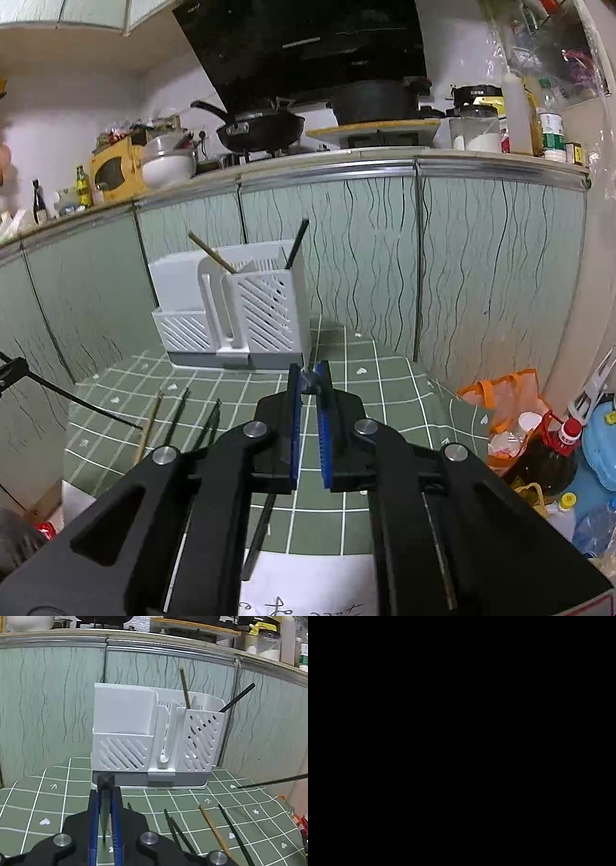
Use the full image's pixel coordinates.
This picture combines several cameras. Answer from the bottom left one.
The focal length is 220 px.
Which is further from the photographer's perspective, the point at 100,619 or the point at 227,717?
the point at 100,619

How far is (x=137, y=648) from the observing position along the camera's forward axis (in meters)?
0.683

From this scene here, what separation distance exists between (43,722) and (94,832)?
776 millimetres

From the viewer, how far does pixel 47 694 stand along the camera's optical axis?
71.5 centimetres

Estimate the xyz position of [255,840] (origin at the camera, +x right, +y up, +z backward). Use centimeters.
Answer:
(18.4, -16.4, -32.9)

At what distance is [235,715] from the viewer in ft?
2.483

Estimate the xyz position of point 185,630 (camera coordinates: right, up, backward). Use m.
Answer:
(0.167, 0.501, -0.942)

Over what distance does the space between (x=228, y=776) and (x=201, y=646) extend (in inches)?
16.67

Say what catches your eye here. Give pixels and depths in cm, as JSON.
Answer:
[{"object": "bench", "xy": [30, 803], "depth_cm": 30.9}, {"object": "black chopstick", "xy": [105, 818], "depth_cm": 12.5}, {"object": "white rack", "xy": [158, 734], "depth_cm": 39.6}]

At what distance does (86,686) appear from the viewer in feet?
2.345

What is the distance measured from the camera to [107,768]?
15.23 inches

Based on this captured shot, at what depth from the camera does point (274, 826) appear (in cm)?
36.7

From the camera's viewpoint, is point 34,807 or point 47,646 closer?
point 34,807

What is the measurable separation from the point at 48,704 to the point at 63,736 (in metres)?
0.131

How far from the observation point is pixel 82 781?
16.24 inches

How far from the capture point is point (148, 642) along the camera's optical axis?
26.68 inches

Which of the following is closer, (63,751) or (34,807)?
(34,807)

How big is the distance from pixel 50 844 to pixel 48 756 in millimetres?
817
